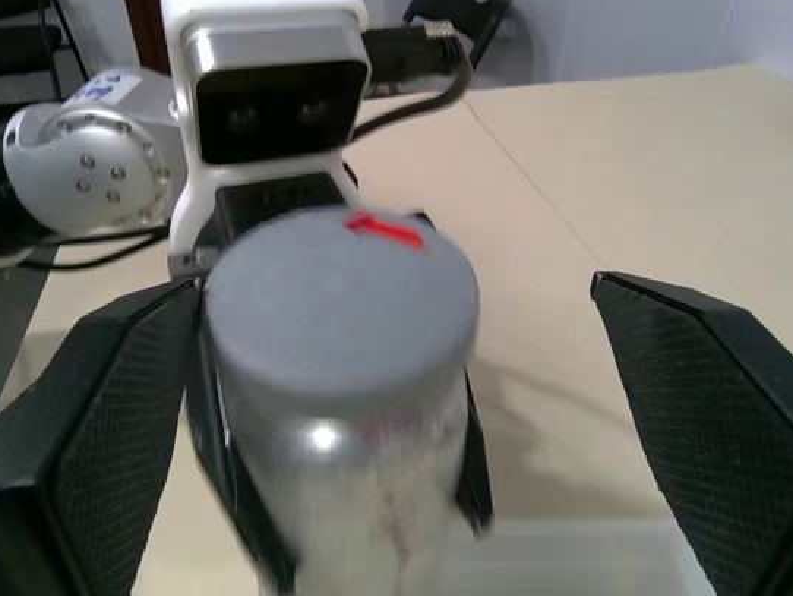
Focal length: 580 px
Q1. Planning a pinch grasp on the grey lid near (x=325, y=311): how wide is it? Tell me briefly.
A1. It measures about 4.5 cm.

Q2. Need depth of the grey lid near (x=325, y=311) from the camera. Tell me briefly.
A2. Roughly 9.0 cm.

